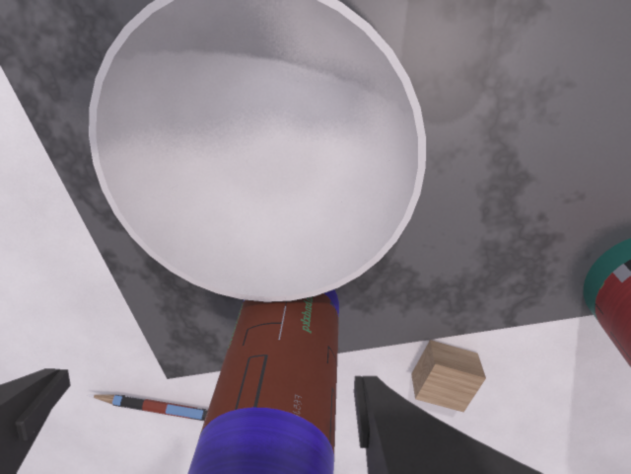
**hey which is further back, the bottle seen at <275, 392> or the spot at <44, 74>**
spot at <44, 74>

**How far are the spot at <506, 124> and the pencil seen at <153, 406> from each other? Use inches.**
11.0

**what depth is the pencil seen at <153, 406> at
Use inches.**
12.9

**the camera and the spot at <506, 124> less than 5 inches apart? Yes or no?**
No.

